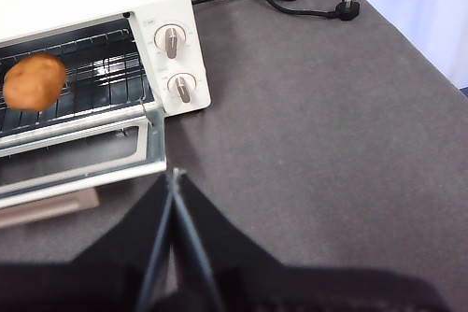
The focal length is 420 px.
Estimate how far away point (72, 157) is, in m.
0.591
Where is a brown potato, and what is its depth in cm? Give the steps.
Location: (33, 83)
Endpoints: (4, 81), (63, 81)
Size in pixels = 63 - 4 = 59 px
Actual size ≈ 7.0 cm
Depth = focal length × actual size / size in pixels = 420 × 7.0 / 59 = 49.8 cm
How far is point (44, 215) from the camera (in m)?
0.467
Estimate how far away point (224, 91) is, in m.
0.633
